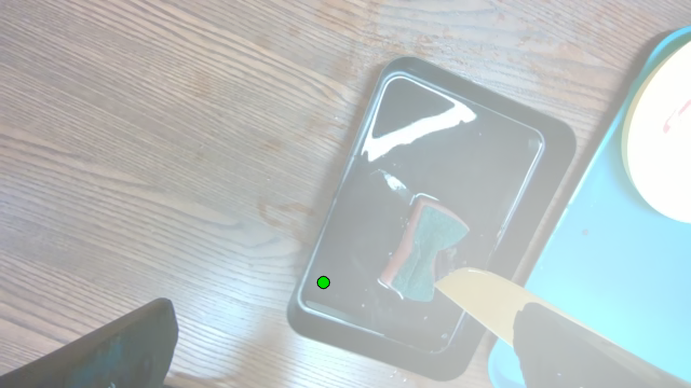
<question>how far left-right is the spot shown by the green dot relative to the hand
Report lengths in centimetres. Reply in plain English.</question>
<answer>Laterally, the spot shown by the green dot lies away from the gripper tips by 2.4 centimeters to the left.</answer>
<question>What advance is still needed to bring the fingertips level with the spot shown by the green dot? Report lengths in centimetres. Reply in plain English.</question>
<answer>Measured along the approach axis, the fingertips are short of the spot shown by the green dot by 21.3 centimeters.</answer>
